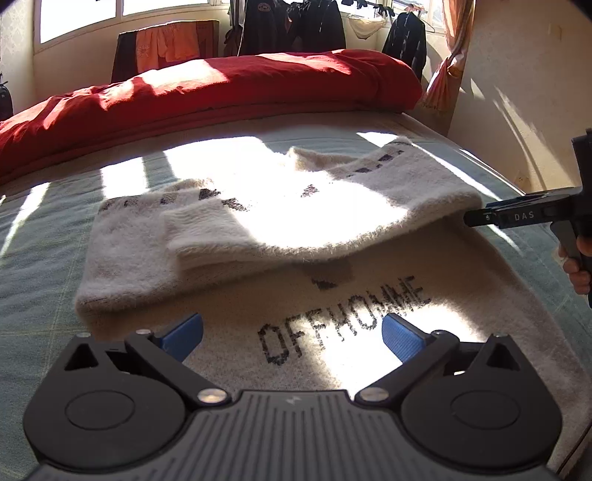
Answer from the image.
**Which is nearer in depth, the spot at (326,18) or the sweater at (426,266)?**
sweater at (426,266)

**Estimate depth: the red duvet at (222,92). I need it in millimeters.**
568

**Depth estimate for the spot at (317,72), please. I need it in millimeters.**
639

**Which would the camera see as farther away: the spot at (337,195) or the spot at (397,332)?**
spot at (337,195)

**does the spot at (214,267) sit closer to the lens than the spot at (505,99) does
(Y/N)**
Y

